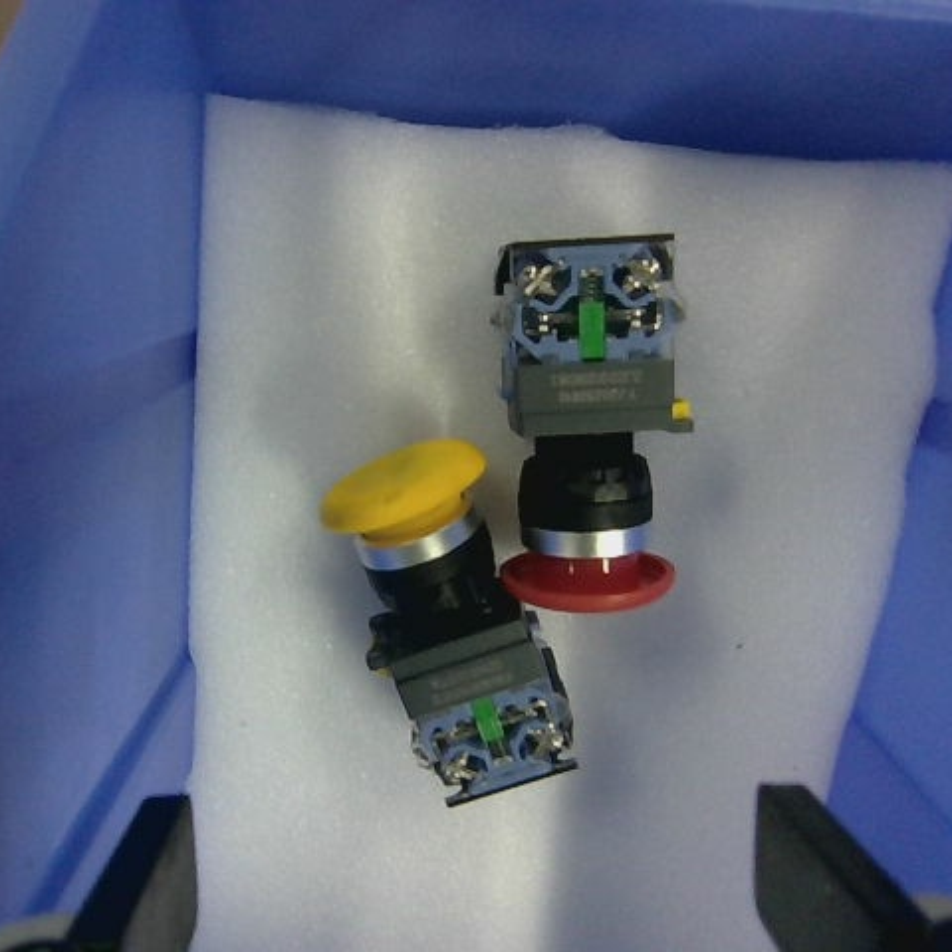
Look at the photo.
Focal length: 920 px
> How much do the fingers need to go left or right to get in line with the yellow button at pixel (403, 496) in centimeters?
Left by 1.1 cm.
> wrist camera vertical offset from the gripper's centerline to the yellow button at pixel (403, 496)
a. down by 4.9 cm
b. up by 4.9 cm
b
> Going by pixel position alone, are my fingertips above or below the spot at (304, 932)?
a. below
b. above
b
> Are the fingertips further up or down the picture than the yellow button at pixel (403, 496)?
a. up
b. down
b
